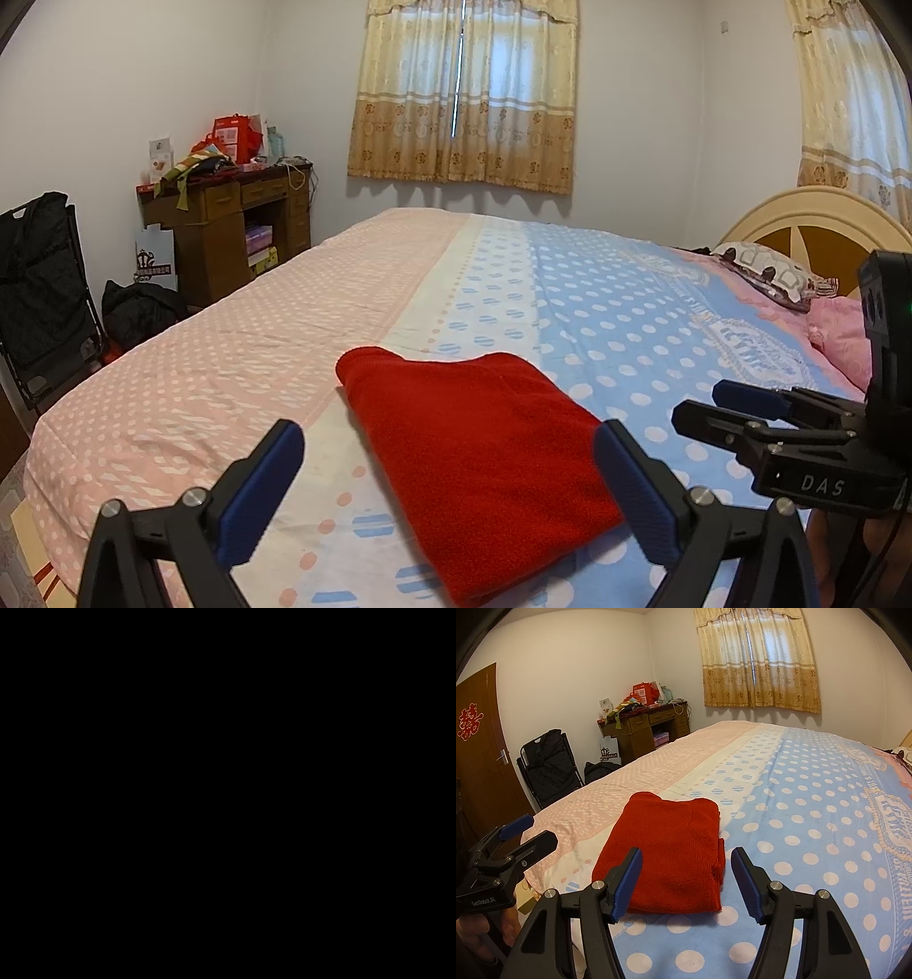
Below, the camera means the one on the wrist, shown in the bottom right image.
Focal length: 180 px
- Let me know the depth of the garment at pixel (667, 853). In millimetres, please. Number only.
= 202
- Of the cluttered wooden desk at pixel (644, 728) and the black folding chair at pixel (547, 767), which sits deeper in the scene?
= cluttered wooden desk
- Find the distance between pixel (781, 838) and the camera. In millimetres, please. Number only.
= 286
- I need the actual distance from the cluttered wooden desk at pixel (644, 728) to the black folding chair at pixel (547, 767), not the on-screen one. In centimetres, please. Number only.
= 110.3
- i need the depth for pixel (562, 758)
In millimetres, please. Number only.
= 1396
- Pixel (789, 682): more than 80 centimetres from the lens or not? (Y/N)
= Y
